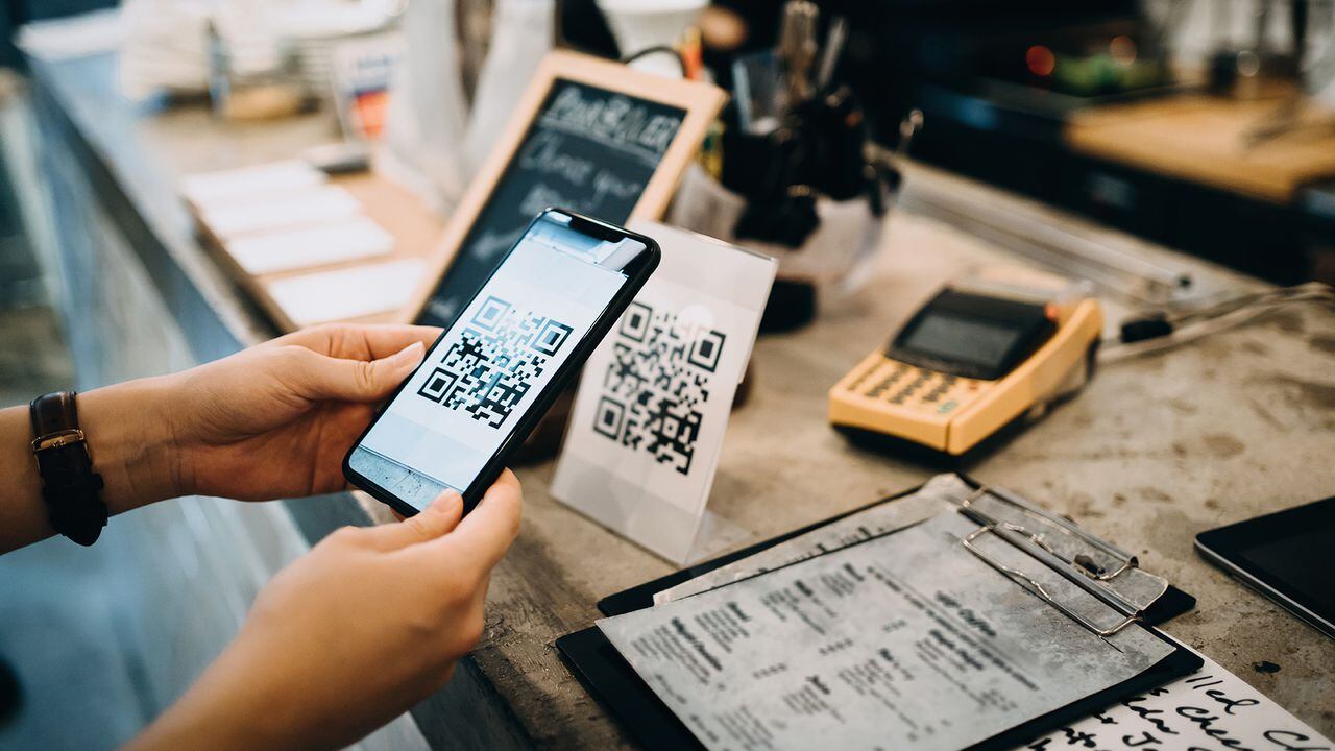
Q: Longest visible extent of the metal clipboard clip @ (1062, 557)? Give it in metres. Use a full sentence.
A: At full length, the metal clipboard clip @ (1062, 557) measures close to 0.094 m.
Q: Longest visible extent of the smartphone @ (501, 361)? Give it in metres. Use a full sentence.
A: At full length, the smartphone @ (501, 361) measures close to 0.158 m.
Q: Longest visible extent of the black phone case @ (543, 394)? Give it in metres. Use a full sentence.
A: At full length, the black phone case @ (543, 394) measures close to 0.156 m.
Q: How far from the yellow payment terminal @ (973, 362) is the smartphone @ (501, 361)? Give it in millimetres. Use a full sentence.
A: From the smartphone @ (501, 361) to the yellow payment terminal @ (973, 362) it is 255 mm.
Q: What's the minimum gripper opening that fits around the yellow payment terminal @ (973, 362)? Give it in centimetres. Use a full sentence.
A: The yellow payment terminal @ (973, 362) measures 7.9 cm across.
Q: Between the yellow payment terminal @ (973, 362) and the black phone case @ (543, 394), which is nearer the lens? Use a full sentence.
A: Out of the black phone case @ (543, 394) and the yellow payment terminal @ (973, 362), closest to the camera is the black phone case.
